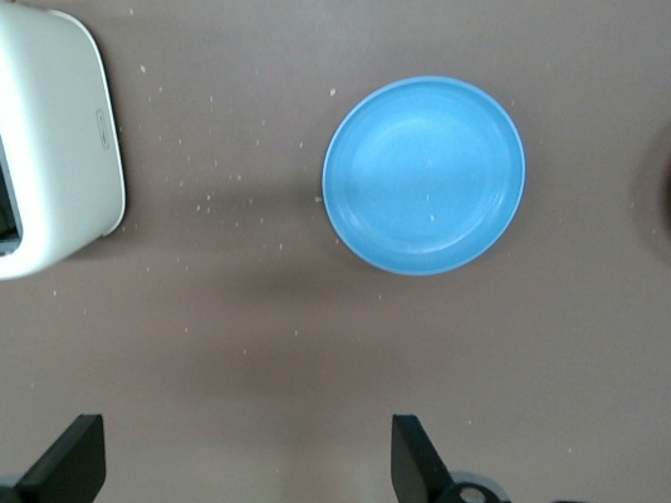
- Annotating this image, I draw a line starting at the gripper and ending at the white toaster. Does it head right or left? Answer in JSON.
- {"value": "left"}
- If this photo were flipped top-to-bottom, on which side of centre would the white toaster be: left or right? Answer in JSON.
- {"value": "left"}
